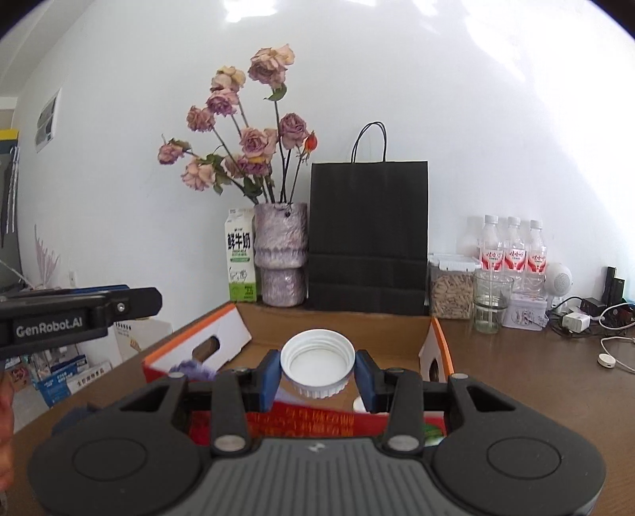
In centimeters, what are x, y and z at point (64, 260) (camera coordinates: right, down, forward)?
(-139.6, -14.2, 117.2)

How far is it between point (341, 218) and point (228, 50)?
0.684 meters

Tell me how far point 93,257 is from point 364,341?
128.4 centimetres

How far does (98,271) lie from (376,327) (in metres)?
1.269

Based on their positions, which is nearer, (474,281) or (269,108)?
(474,281)

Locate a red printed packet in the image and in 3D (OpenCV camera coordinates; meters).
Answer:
(313, 422), at (-0.004, 0.118, 0.238)

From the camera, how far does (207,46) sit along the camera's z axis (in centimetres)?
68.5

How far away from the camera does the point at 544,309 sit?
1.608ft

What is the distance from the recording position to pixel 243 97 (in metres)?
0.704

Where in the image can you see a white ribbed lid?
(317, 366)

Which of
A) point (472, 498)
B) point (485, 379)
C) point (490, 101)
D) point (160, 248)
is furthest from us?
point (160, 248)

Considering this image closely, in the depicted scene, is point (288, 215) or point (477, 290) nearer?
point (477, 290)

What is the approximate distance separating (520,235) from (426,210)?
26.7 cm

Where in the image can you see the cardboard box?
[444, 345]

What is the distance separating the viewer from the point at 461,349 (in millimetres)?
464

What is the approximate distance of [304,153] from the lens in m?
0.490

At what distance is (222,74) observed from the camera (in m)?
0.476

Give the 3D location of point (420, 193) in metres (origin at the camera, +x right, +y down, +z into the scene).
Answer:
(0.201, -0.184, 0.539)

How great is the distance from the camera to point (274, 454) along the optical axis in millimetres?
52

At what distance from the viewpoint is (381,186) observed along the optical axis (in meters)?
0.576
